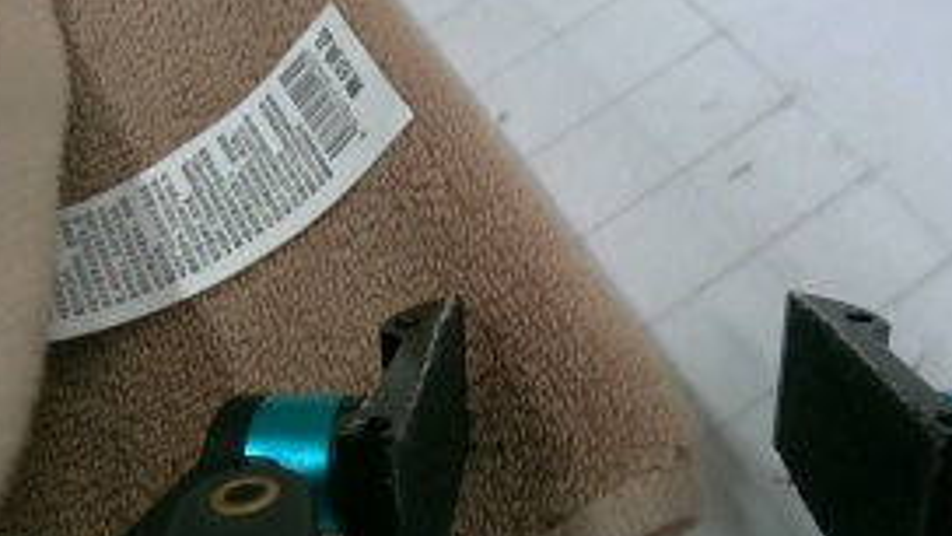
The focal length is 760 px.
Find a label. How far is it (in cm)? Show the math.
Position in the image: (215, 180)
Endpoints: (50, 323), (379, 68)
Apparent span = sqrt((379 - 50)^2 + (323 - 68)^2) = 416 px
True span ≈ 6.6 cm
Distance = focal length * true span / apparent span = 760 * 6.6 / 416 = 12.1 cm
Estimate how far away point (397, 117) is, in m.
0.120
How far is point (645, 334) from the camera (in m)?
0.119
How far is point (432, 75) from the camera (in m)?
0.122
